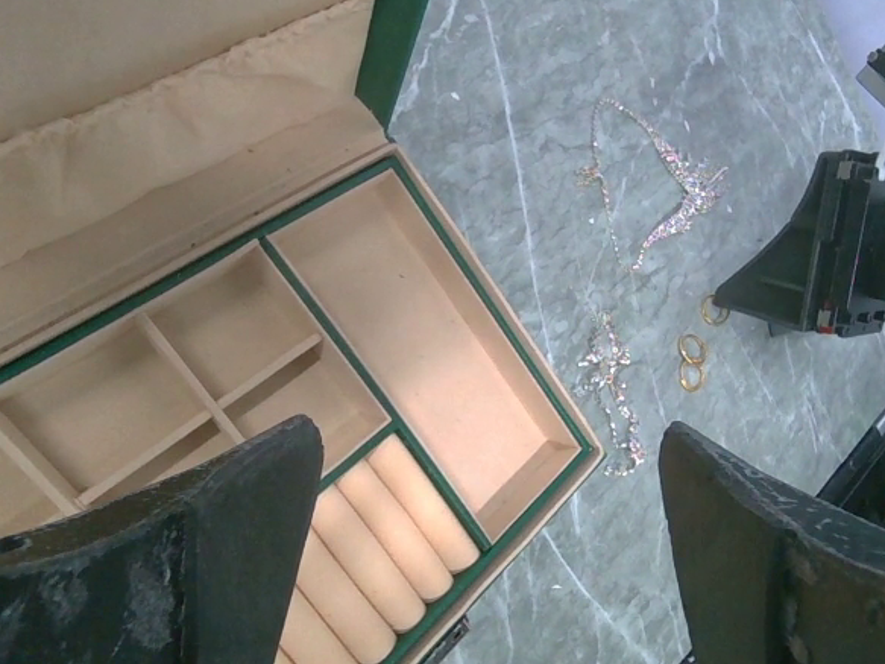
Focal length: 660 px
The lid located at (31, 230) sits 18 centimeters from the camera.
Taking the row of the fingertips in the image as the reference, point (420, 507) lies below it.
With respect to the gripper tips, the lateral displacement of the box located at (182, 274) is 11 centimeters to the left.
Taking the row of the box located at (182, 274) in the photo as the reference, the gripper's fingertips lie below it.
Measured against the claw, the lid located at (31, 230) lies left.
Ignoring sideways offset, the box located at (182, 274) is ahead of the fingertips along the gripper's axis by 8 centimeters.
